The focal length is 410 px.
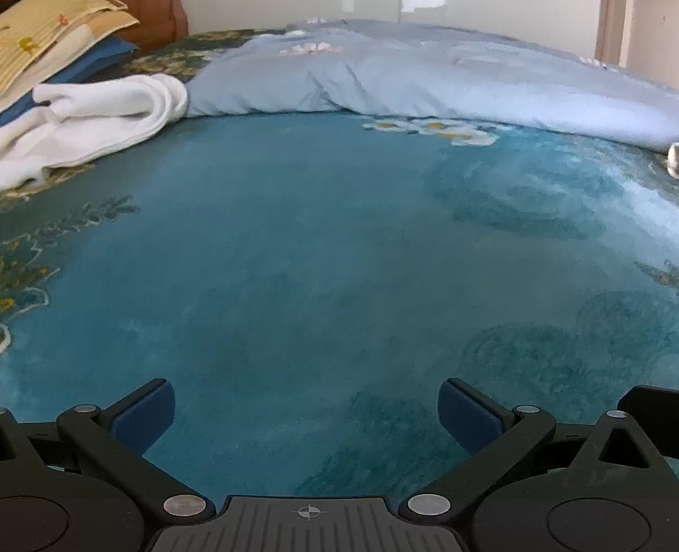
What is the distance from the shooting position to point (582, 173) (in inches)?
15.37

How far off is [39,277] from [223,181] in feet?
0.599

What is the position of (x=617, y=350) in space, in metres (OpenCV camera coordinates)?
(0.160, 0.040, 0.194)

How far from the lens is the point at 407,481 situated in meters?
0.145

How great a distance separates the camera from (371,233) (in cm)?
28.5

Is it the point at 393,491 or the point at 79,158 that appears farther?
the point at 79,158

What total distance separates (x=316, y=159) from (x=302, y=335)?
0.773ft

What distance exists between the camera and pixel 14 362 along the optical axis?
17.5 centimetres

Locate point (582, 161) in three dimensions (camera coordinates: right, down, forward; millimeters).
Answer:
(295, -140, 422)

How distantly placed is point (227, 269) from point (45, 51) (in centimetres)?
58.4

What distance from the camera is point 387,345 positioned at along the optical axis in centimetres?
20.2

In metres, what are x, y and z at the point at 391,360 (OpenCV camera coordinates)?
(0.025, 0.040, 0.195)

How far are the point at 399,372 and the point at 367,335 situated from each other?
2.8cm

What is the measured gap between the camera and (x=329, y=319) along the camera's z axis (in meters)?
0.216

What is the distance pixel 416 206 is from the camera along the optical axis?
319mm

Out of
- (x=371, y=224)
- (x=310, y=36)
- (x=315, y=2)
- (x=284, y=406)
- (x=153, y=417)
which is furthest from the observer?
(x=315, y=2)

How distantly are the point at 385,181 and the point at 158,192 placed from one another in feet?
0.670

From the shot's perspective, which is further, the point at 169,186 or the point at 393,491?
the point at 169,186

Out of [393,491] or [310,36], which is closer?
[393,491]

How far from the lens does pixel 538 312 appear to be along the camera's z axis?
0.220 metres

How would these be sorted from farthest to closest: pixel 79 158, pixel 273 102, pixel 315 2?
pixel 315 2 → pixel 273 102 → pixel 79 158

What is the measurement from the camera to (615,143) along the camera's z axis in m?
0.491

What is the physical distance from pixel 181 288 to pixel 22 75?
0.535 meters
